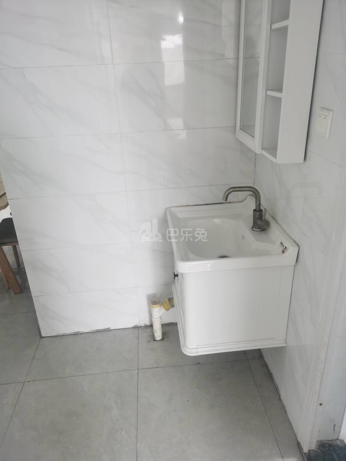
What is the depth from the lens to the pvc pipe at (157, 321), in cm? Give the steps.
Edge pixels: (155, 300), (159, 340)
Physical span across the line of sight ≈ 23.8 cm
Apparent span = √((159 − 155)² + (340 − 300)²) = 40 px
Focal length ≈ 360 px
Distance from the camera = focal length × physical span / apparent span = 360 × 23.8 / 40 = 214.2 cm
